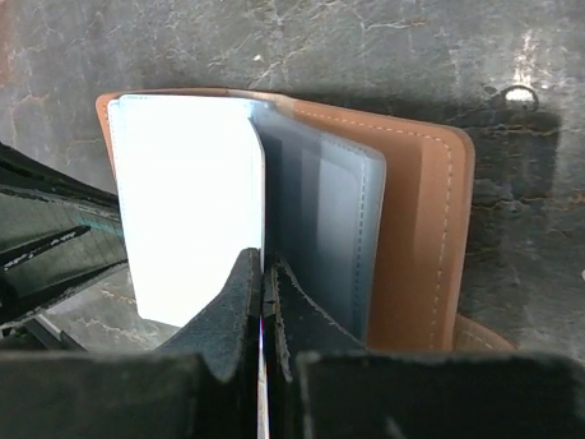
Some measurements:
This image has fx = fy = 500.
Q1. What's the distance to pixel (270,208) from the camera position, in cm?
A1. It's roughly 15.6 centimeters from the lens.

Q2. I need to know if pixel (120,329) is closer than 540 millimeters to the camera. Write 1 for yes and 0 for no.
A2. 1

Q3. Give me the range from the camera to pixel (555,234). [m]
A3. Roughly 0.113 meters.

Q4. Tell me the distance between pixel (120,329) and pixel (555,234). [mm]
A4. Best guess: 258 millimeters.

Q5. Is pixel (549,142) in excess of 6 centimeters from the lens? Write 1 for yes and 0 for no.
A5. 1

